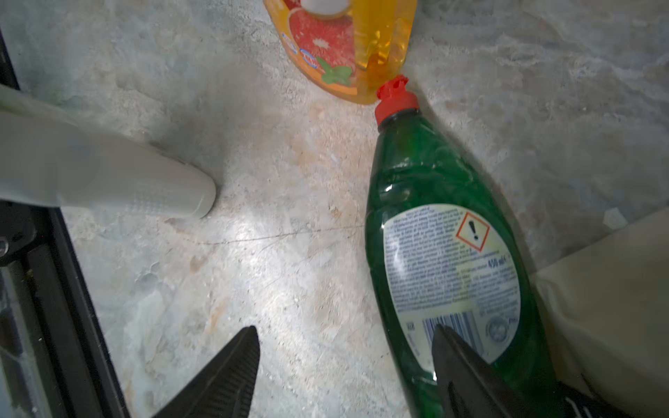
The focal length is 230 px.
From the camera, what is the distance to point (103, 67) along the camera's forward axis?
0.222 meters

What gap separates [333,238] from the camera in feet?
0.615

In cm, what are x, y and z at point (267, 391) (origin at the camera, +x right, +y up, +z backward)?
(-5.7, -13.3, -18.2)

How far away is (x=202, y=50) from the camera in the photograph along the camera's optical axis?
213mm

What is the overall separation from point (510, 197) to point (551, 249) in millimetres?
44

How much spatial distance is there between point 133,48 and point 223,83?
9.9 centimetres

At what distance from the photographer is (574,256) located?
0.166 m

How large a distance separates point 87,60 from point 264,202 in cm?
22.1

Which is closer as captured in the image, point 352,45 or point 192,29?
point 352,45

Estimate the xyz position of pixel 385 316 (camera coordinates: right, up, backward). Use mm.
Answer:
(27, -63, -145)

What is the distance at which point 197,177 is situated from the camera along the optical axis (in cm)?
17.4

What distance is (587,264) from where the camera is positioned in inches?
6.41

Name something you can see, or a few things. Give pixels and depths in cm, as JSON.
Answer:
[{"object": "dark green bottle", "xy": [434, 188], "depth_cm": 13.9}]

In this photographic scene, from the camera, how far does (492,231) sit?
0.136 m

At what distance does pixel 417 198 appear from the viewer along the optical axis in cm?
14.0

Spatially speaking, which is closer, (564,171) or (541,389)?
(541,389)

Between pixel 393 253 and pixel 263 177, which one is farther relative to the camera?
pixel 263 177

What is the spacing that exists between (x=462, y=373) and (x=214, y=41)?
0.281 m
